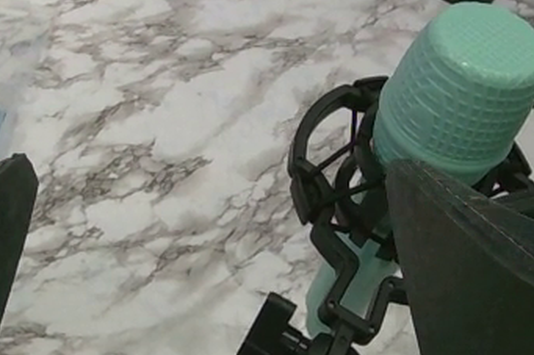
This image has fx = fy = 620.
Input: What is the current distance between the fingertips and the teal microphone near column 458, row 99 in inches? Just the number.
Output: 3.0
